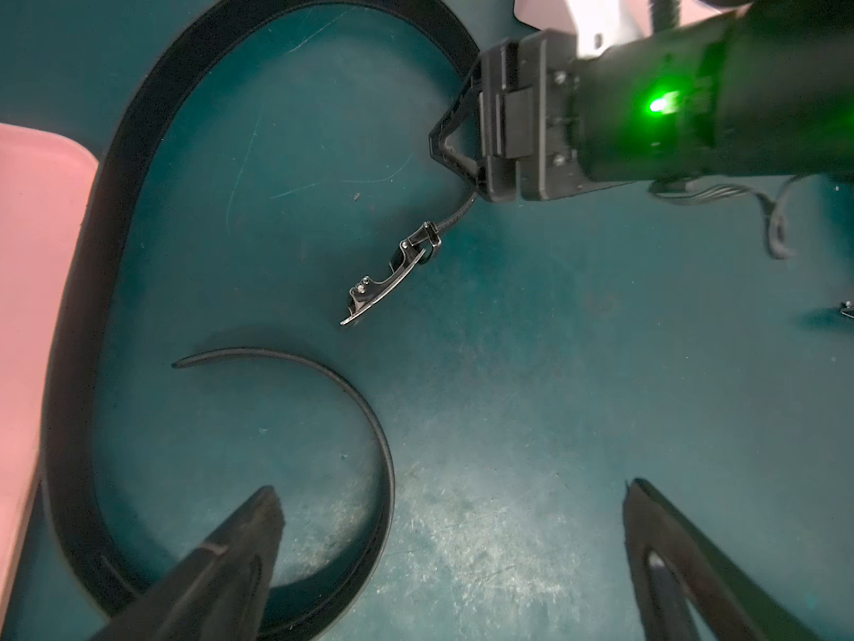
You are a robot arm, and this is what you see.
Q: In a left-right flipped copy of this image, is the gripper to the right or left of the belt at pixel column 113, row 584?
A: left
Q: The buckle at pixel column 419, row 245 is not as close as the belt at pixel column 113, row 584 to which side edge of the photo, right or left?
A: left
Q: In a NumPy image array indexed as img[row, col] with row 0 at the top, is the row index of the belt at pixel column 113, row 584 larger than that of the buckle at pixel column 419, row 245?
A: yes
